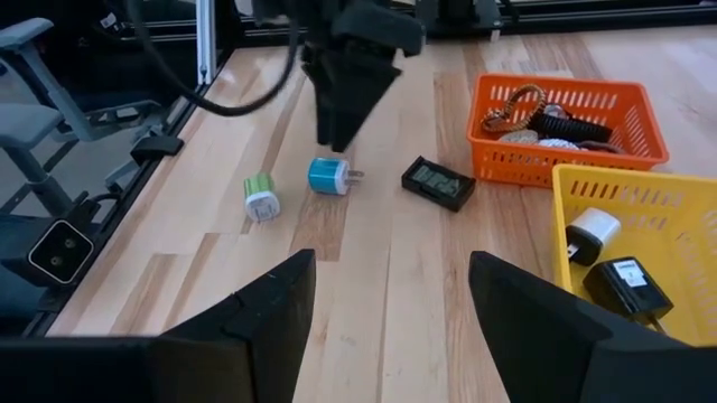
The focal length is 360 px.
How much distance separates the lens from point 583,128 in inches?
13.40

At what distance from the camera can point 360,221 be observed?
1.115 ft

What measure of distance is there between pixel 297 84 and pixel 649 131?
1.329 ft

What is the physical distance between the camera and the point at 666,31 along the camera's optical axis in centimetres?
50.9

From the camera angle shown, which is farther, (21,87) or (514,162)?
(21,87)

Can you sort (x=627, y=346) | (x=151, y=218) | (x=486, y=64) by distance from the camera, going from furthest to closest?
(x=486, y=64), (x=151, y=218), (x=627, y=346)

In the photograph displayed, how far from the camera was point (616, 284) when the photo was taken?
0.240 meters

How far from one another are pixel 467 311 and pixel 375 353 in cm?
7.5

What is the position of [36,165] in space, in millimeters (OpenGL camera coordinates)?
(-660, 78, -736)

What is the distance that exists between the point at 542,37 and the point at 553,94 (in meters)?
0.225

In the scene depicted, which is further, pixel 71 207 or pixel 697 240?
pixel 71 207

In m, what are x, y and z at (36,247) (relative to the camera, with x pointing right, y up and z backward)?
(-0.257, -0.036, -0.287)

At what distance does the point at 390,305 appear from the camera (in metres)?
0.282

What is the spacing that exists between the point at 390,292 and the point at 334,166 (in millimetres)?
132

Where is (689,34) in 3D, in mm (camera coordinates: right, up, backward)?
(454, 233, -498)

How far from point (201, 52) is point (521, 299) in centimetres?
58.3

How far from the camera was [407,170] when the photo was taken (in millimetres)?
358

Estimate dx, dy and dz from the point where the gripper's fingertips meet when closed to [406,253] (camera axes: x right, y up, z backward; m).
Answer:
(0.029, -0.025, -0.202)

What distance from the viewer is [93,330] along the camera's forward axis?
0.955ft

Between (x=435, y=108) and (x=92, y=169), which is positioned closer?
(x=435, y=108)

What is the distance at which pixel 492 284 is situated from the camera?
9.1cm

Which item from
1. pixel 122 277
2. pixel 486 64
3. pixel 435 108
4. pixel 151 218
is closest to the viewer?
pixel 122 277

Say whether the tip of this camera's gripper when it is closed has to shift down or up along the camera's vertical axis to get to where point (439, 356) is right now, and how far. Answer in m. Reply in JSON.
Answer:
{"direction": "down", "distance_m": 0.089}

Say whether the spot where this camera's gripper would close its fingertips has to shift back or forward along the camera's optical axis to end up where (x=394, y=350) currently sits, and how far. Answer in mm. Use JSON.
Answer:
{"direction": "forward", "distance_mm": 149}

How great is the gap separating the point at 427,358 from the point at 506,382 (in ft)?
0.593

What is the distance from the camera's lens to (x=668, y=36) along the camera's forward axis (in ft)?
1.638

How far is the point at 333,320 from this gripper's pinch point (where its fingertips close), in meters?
0.186
